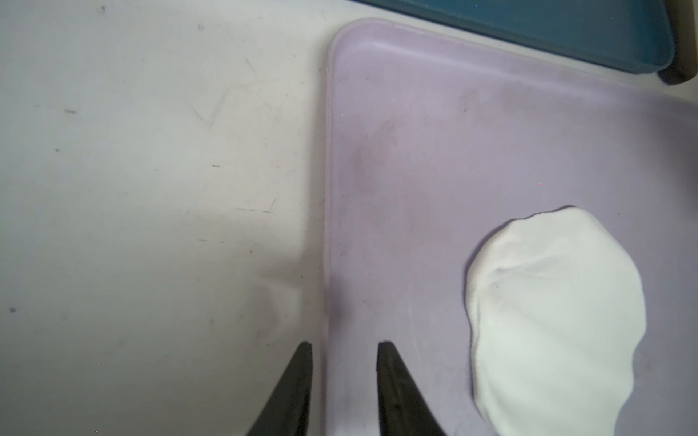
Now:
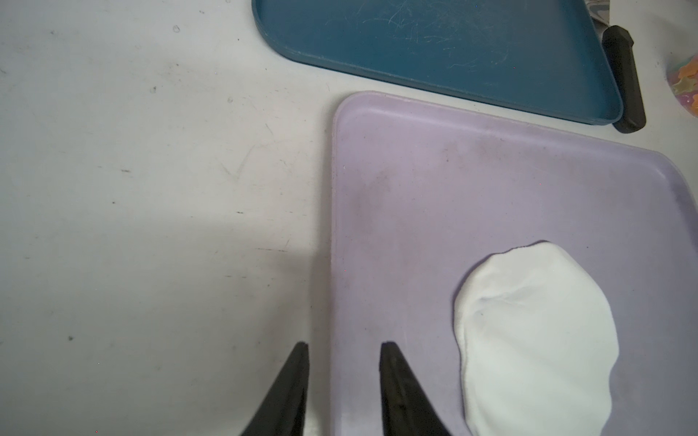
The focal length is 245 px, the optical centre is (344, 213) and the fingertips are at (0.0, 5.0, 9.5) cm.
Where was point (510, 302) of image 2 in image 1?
[530, 273]
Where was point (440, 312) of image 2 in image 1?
[450, 284]
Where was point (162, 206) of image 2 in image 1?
[119, 156]
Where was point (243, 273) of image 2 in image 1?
[220, 237]
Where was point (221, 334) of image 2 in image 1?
[196, 306]
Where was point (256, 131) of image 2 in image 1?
[234, 68]
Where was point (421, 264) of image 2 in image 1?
[431, 229]
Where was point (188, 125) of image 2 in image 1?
[148, 57]
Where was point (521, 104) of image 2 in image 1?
[556, 43]
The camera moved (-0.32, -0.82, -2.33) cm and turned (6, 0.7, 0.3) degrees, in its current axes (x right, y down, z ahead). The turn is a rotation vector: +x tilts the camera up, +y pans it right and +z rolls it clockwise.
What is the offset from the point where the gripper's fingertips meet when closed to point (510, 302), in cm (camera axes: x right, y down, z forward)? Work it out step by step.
In image 1: (530, 273)
Lens distortion: small
Corrected for the turn = (530, 273) rotated by (-6, -0.7, -0.3) degrees = (531, 299)
Parallax in x = 531 - 510 = 21 px
Pixels from centre = 531 - 344 = 187 px
Depth = (focal length * move right - pixels from centre * move ahead) / parallax = (245 * (-0.32) - 187 * (-2.33)) / 21 = (-78.4 - (-435.71)) / 21 = 357.31 / 21 = 17.0 cm
Right of the camera: about 11.6 cm
Down from the camera: about 5.8 cm
From the fingertips = (right, down, depth) - fingertips = (11.6, 5.8, 17.0) - (0.0, 5.0, 9.5) = (11.6, 0.8, 7.5) cm
Would the fingertips close on that exact spot? no
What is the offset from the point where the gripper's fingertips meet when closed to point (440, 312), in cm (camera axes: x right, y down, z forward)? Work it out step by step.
In image 1: (450, 284)
Lens distortion: small
Corrected for the turn = (450, 284) rotated by (-6, -0.7, -0.3) degrees = (451, 312)
Parallax in x = 451 - 440 = 11 px
Pixels from centre = 451 - 344 = 107 px
Depth = (focal length * move right - pixels from centre * move ahead) / parallax = (245 * (-0.32) - 107 * (-2.33)) / 11 = (-78.4 - (-249.31)) / 11 = 170.91 / 11 = 15.5 cm
Right of the camera: about 6.1 cm
Down from the camera: about 5.9 cm
From the fingertips = (right, down, depth) - fingertips = (6.1, 5.9, 15.5) - (0.0, 5.0, 9.5) = (6.1, 0.9, 6.0) cm
Would the fingertips close on that exact spot? no
